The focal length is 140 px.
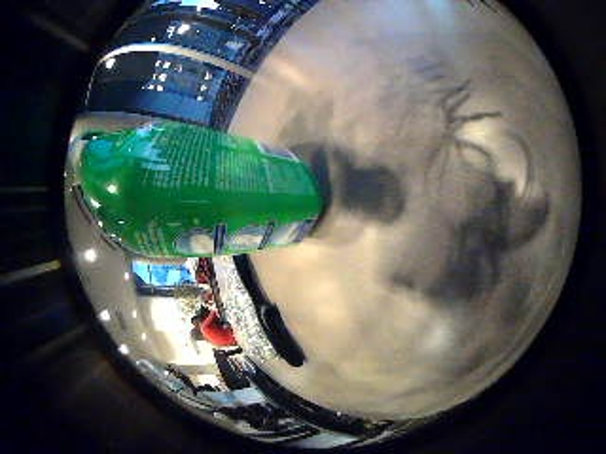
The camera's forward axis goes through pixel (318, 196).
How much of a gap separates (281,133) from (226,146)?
127 mm

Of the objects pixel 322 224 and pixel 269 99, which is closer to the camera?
pixel 322 224

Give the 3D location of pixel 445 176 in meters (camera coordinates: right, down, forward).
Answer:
(0.070, -0.007, 0.065)

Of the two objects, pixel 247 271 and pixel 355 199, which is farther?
pixel 247 271

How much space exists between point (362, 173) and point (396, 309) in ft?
0.325

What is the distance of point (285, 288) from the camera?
0.147 m

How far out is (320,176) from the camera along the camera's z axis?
0.422 ft

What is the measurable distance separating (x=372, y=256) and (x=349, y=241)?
0.020 metres

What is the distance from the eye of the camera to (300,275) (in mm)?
132

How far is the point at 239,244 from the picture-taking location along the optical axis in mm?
69

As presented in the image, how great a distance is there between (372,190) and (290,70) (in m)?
0.259

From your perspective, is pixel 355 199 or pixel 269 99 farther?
pixel 269 99

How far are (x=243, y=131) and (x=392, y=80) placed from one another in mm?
360

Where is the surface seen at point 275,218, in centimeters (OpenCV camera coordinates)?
(-2.7, 1.6, 7.6)

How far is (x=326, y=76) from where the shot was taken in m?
0.141

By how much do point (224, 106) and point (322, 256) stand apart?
2.996 m

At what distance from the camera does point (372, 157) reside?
0.098m

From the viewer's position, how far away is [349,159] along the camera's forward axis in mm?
111

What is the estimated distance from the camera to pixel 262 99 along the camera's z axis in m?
0.271

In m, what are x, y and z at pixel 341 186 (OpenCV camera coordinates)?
(0.015, -0.003, 0.113)

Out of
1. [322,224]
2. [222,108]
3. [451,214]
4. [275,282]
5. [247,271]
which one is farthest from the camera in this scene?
[222,108]

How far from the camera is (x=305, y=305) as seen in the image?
122mm

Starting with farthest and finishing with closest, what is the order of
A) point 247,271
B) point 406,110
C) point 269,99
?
1. point 269,99
2. point 247,271
3. point 406,110
